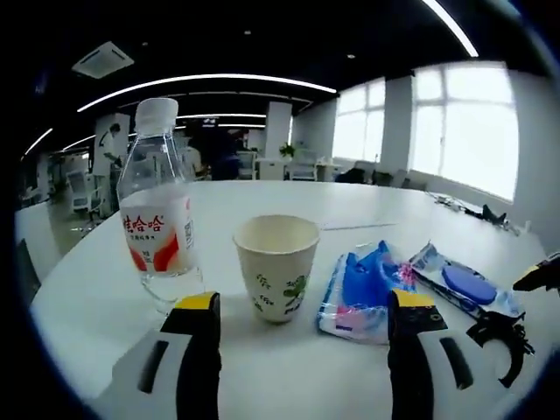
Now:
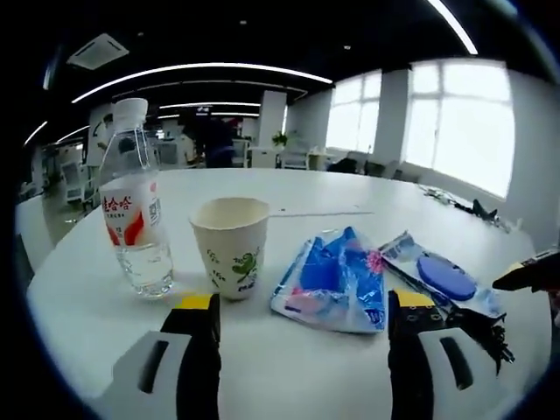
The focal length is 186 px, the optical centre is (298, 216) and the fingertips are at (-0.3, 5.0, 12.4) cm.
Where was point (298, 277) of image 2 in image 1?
[340, 294]
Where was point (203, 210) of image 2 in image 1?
[246, 230]
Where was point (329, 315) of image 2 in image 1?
[378, 330]
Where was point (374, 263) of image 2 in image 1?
[406, 275]
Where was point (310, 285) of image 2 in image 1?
[352, 301]
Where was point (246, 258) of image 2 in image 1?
[299, 281]
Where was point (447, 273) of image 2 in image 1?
[470, 279]
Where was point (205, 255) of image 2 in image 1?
[250, 279]
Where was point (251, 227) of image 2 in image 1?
[307, 250]
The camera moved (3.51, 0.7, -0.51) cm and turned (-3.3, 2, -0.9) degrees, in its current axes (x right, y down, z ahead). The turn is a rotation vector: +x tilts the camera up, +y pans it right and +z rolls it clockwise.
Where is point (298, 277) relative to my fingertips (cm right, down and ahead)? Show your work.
Match in image 1: (340, 294)
Lens distortion: too large to triangulate
Estimated depth ≈ 18.6 cm
Right of the camera ≈ 0.0 cm
Down from the camera ≈ 6.4 cm
Offset = (right, down, depth) - fingertips = (0.0, 6.4, 18.6) - (-0.3, 5.0, 12.4) = (0.3, 1.4, 6.2) cm
Between the fingers? no
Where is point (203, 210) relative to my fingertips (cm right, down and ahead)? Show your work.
Match in image 1: (246, 230)
Lens distortion: too large to triangulate
Estimated depth ≈ 15.2 cm
Right of the camera ≈ -8.6 cm
Down from the camera ≈ -0.5 cm
Offset = (right, down, depth) - fingertips = (-8.6, -0.5, 15.2) - (-0.3, 5.0, 12.4) = (-8.3, -5.5, 2.8) cm
Between the fingers? no
